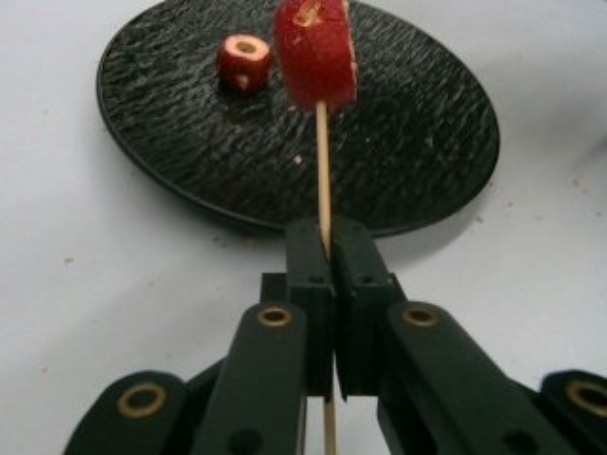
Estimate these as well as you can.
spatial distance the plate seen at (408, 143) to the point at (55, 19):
232 mm.
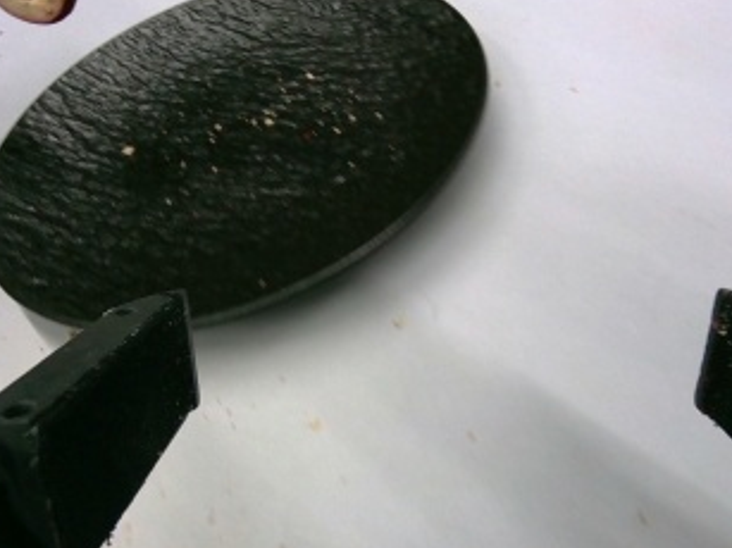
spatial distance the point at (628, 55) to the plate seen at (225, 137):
175 mm.
